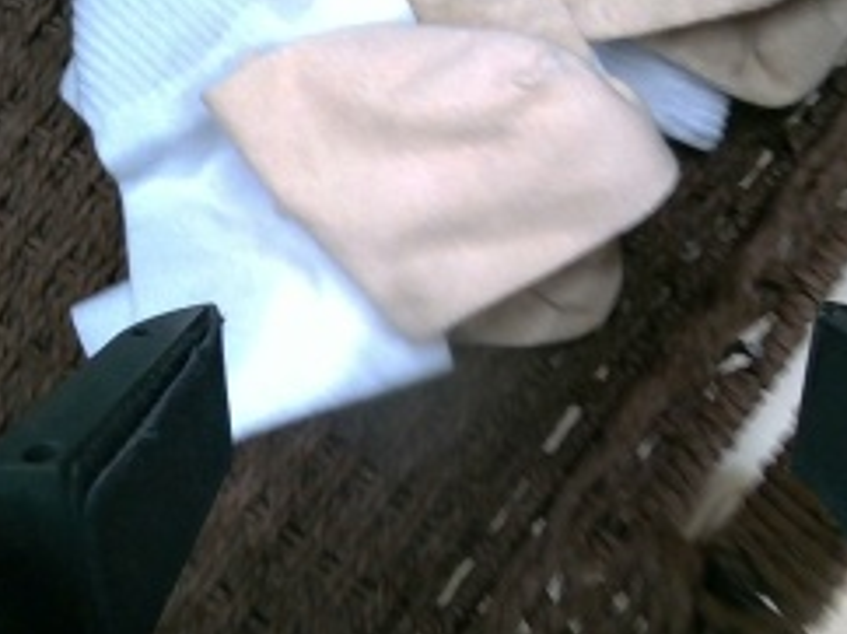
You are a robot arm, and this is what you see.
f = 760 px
- Planning a pinch grasp: is the beige cloth at (442,141) narrower than the 0.1 m finger gap? (yes/no)
- Yes
- Can u tell how long the beige cloth at (442,141) is
Measure in meters.
- Roughly 0.100 m
- The beige cloth at (442,141) vs the sock at (680,96), which is nearer the lens?
- The beige cloth
